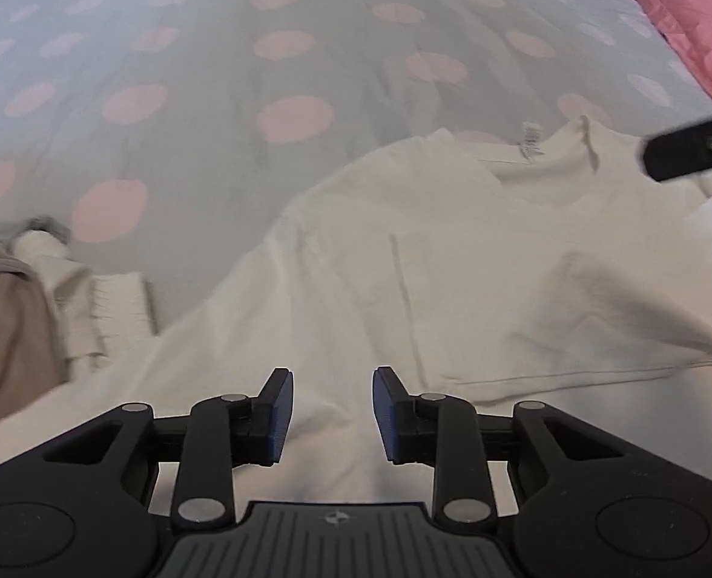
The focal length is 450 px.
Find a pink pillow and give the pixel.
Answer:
(697,1)

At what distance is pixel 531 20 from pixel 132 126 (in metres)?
0.596

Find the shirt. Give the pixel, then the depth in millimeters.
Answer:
[485,285], 323 millimeters

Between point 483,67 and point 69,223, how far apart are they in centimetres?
48.1

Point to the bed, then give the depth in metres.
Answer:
(212, 49), 0.475 metres

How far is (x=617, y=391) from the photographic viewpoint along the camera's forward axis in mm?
283

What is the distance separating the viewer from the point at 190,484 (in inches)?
2.69

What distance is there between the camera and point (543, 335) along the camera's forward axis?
0.303 m

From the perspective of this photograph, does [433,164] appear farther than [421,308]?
Yes

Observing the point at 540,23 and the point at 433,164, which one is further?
the point at 540,23

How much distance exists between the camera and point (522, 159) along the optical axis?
15.82 inches

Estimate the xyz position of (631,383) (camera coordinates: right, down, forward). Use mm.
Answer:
(205, 72, 287)

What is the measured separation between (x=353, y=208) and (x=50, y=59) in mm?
537

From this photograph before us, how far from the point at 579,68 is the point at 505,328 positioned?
441 mm

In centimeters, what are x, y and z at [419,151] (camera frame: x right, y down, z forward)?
(5.4, -11.6, 36.8)

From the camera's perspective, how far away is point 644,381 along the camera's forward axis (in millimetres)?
288

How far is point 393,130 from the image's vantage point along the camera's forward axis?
407 millimetres

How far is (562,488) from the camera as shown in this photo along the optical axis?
0.213 feet

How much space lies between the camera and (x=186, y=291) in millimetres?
307
